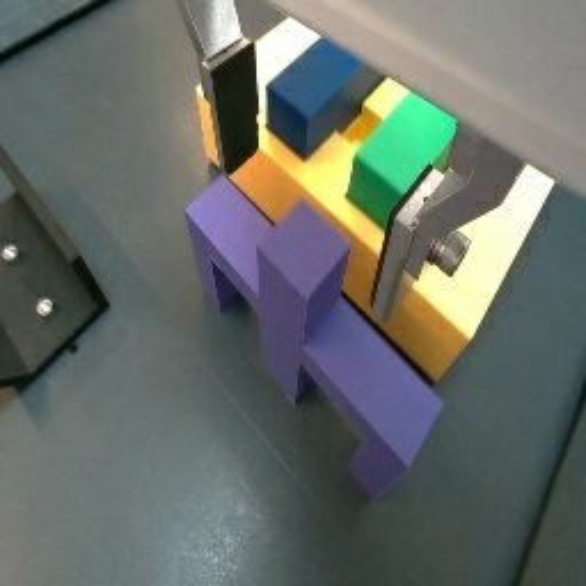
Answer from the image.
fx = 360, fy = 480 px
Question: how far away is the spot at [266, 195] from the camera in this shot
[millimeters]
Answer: 272

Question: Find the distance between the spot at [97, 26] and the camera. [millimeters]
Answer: 393

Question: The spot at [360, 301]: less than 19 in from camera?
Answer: yep

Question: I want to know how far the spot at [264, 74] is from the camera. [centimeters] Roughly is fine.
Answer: 28

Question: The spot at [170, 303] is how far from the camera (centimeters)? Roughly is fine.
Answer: 26

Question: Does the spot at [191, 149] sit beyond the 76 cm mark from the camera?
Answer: nope

